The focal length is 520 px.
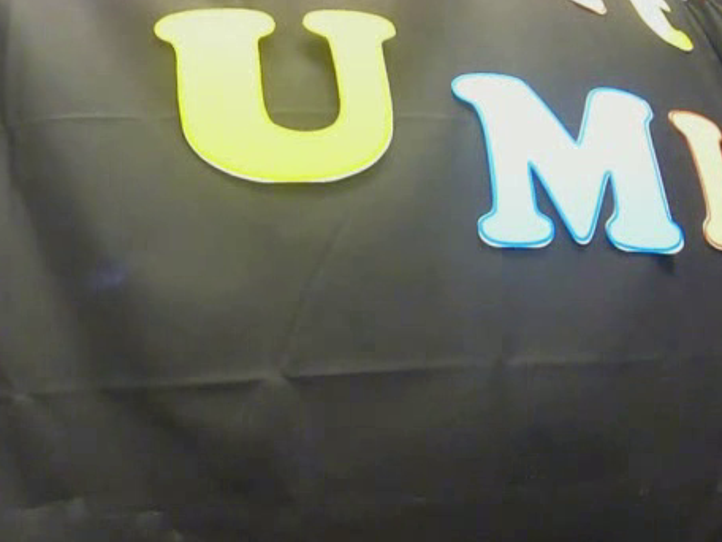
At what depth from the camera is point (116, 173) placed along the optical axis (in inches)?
23.66

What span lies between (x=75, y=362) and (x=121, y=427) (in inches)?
4.37

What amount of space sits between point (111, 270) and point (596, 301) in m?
0.69

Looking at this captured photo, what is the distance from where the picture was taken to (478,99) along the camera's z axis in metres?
0.76

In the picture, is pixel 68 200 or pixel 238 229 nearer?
pixel 68 200

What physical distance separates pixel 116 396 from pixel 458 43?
792 mm

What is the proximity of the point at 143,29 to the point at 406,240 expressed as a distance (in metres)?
0.50

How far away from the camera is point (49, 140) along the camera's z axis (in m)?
0.56

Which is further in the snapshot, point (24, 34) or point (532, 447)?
point (532, 447)

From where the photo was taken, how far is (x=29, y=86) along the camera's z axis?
1.830ft

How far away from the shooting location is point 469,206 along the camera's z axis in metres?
0.73

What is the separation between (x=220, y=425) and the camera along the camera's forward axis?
0.61 meters

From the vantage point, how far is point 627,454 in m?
0.75

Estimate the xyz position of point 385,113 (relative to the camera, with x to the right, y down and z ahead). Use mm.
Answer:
(50, -261, 727)

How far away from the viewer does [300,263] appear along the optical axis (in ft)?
2.21

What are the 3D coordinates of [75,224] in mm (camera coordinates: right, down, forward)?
(-339, -80, 569)

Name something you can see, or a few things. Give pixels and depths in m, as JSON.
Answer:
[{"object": "black cloth wall", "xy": [268, 428], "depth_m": 0.629}]

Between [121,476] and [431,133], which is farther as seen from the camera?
[431,133]
